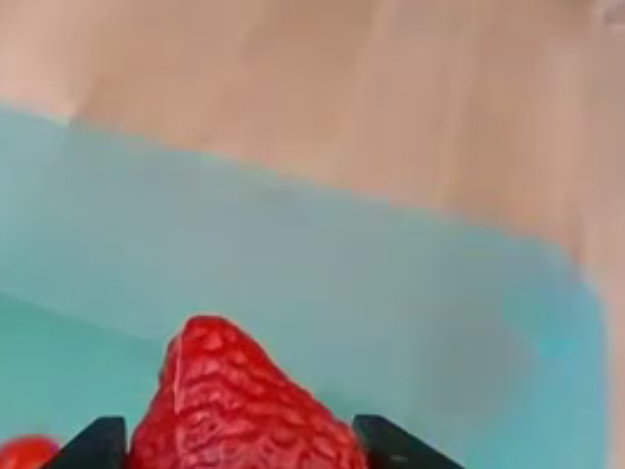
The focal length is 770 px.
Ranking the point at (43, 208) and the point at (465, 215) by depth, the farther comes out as the point at (465, 215).
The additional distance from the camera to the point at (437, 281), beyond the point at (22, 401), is 6.5 centimeters.
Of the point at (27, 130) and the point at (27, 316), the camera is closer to the point at (27, 316).
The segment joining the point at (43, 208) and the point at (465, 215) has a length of 15.0 centimeters.
